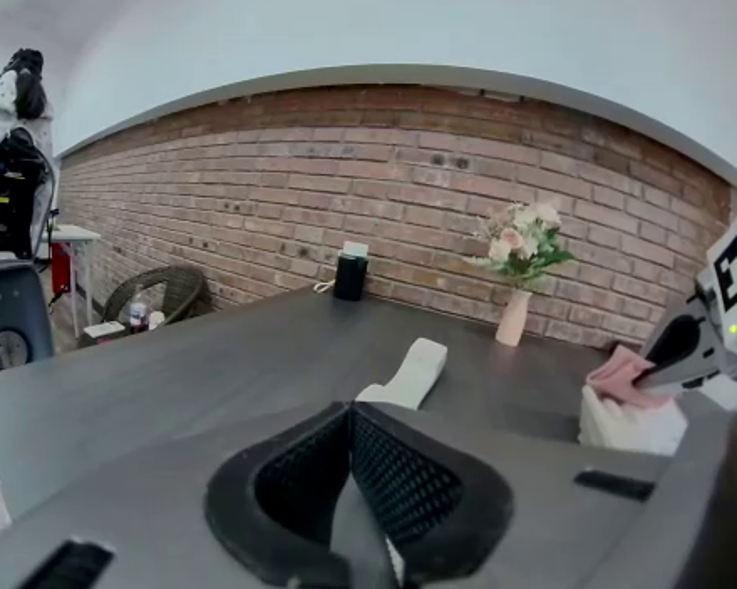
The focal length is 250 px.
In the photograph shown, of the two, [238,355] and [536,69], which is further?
[536,69]

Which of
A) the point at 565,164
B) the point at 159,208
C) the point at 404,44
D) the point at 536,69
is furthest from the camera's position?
the point at 159,208

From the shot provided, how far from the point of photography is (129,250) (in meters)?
1.13

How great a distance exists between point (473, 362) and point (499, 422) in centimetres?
16.7

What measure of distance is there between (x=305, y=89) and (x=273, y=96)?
0.470ft

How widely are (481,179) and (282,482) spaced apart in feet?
2.57

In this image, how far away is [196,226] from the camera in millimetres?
947

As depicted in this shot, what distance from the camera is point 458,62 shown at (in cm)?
48.3

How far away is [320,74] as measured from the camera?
1.978 feet

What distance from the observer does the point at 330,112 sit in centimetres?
72.1

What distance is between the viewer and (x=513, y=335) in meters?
0.56

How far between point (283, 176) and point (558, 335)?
103.2 cm

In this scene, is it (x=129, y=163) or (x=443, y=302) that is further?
(x=129, y=163)

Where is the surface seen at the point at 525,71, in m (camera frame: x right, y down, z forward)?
(0.411, -0.550, 0.445)

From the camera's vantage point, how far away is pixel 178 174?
3.093 ft

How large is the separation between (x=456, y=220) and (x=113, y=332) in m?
1.35

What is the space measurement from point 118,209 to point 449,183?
76.25 inches

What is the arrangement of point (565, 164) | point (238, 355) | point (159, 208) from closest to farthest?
1. point (238, 355)
2. point (565, 164)
3. point (159, 208)

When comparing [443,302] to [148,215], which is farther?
[148,215]

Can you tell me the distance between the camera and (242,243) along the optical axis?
89.0 cm

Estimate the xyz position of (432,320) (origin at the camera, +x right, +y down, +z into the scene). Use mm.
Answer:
(168, 69, 652)

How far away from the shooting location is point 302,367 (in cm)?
31.7

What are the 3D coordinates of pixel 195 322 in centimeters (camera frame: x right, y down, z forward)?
(-27.4, 4.8, 34.8)
